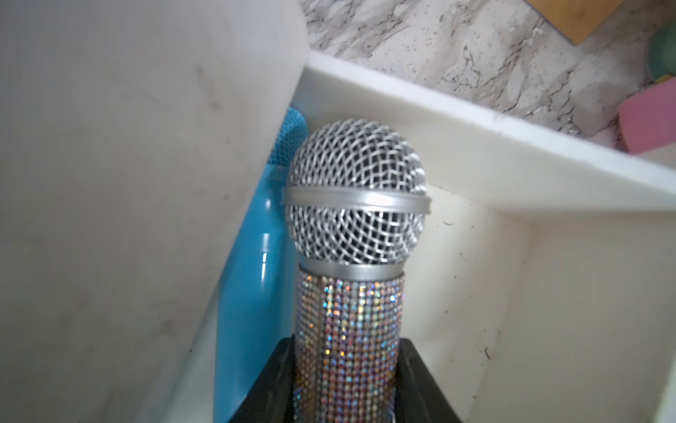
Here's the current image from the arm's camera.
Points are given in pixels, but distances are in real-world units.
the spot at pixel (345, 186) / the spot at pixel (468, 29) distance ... 9 inches
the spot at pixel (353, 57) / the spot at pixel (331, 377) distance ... 10 inches
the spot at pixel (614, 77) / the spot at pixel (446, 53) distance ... 5 inches
